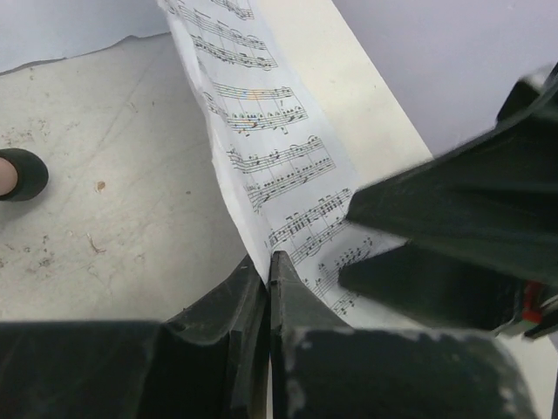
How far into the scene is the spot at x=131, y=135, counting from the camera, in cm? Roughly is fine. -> 19
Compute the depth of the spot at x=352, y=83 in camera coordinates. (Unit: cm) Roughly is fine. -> 34
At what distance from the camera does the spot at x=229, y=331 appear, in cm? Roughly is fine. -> 7
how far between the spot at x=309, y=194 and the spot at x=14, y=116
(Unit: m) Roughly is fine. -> 0.16
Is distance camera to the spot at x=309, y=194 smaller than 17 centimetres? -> no
